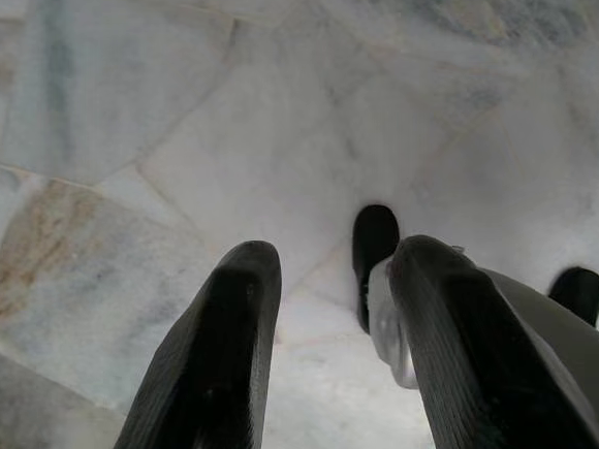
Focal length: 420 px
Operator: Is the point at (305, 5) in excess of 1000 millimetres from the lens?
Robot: No
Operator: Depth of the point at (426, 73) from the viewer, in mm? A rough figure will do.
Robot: 638 millimetres
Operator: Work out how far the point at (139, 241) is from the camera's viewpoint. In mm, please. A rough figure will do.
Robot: 692 millimetres
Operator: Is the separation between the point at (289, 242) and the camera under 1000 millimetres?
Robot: Yes
